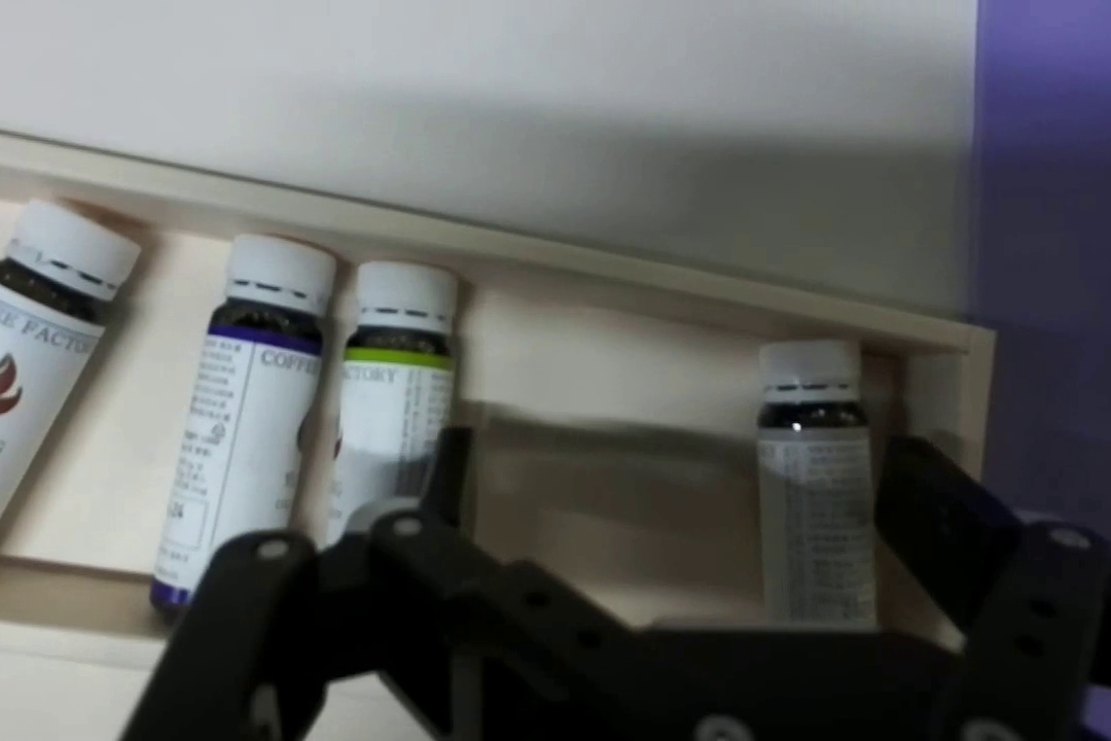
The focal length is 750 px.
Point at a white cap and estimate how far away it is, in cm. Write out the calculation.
Location: (67, 248)
Edge pixels: (57, 281), (86, 220)
Apparent size = √((86 - 57)² + (281 - 220)²) = 68 px
Physical size ≈ 1.4 cm
Distance from the camera = focal length × physical size / apparent size = 750 × 1.4 / 68 = 15.4 cm
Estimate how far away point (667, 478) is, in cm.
18.1
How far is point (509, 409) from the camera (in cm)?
17.8
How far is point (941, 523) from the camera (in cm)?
13.6
